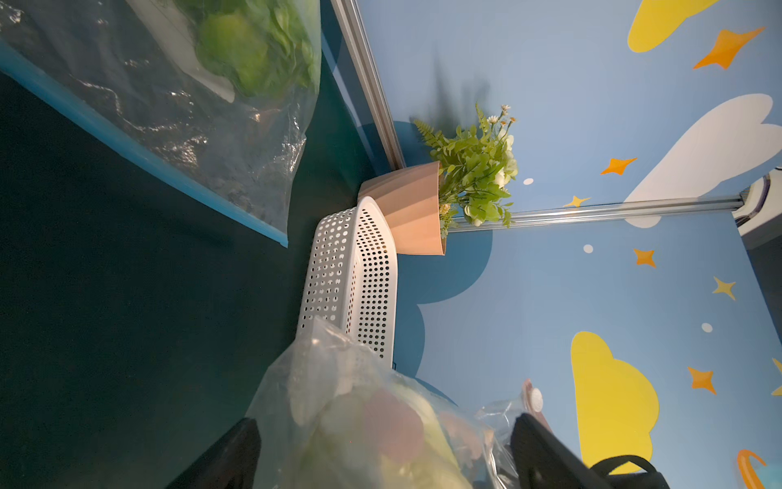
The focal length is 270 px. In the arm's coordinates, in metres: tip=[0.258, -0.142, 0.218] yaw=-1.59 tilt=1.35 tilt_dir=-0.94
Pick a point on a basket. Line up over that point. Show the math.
Basket: pixel (346, 282)
Spot straight below the gripper: (35, 384)
Error right in the image ≈ 0.215 m
Error up in the image ≈ 0.070 m
Image right, in the arm's axes = (cos(yaw), sin(yaw)) = (cos(-1.59), sin(-1.59)) = (-0.019, -1.000)
Image up, in the arm's axes = (-sin(yaw), cos(yaw)) = (1.000, -0.019)
Move = error right × image right + error up × image up = 0.215 × (-0.019, -1.000) + 0.070 × (1.000, -0.019) = (0.066, -0.216) m
Goal = tip + move = (0.258, -0.142) + (0.066, -0.216) = (0.324, -0.358) m
Length of the move = √(0.066² + (-0.216)²) = 0.226 m
Lined up to begin with (within 0.02 m)? 0.226 ≥ 0.02, so no
